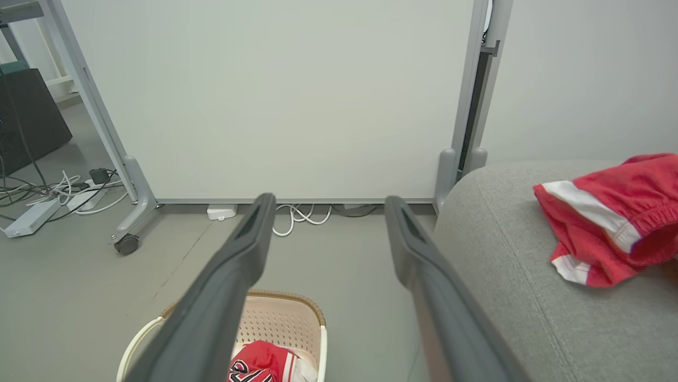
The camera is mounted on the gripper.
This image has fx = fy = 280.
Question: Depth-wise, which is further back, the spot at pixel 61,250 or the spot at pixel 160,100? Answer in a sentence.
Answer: My answer is the spot at pixel 61,250.

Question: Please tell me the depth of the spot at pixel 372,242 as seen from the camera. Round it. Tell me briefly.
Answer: Estimated at 32 inches.

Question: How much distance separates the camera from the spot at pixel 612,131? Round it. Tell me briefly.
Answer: Somewhere near 26 inches.

